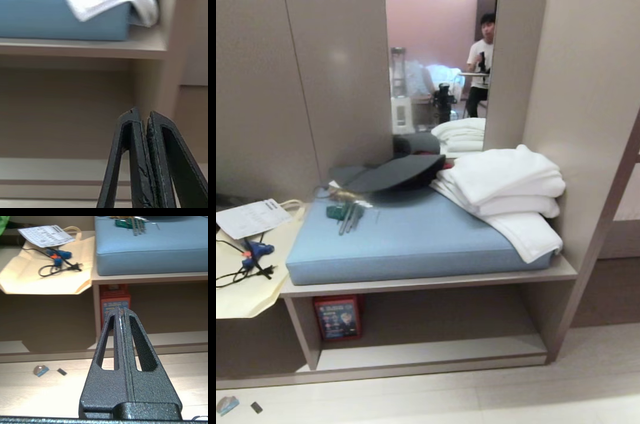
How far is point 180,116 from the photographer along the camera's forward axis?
117.3 cm

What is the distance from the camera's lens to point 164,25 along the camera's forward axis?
0.686 meters

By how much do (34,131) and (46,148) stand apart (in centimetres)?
7.4

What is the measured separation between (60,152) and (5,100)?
26.7 cm

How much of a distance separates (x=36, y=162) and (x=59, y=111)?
20.2cm

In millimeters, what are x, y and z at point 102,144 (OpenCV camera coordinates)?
(-2, 108, 955)

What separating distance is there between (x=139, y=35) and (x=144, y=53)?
0.050 meters

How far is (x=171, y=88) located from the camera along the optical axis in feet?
2.332

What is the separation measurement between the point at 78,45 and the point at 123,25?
8.7cm

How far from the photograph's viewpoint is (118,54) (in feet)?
2.204

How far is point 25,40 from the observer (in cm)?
67.1

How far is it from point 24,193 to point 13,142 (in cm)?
14.0

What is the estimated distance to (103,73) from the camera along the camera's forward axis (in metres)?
1.214

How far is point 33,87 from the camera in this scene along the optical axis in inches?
44.99

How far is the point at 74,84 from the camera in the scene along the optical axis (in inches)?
45.75

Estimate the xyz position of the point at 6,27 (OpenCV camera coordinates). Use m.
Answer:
(-0.170, -0.135, 0.661)

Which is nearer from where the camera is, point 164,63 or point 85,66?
point 164,63

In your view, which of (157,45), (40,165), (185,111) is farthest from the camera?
(185,111)

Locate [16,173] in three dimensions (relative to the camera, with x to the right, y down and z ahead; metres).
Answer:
(-0.212, 0.168, 0.875)

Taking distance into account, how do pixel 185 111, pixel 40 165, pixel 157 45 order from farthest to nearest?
pixel 185 111 → pixel 40 165 → pixel 157 45

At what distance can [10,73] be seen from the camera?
1.197 metres

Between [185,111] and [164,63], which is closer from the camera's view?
[164,63]

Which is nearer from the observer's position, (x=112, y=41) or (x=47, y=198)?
(x=112, y=41)
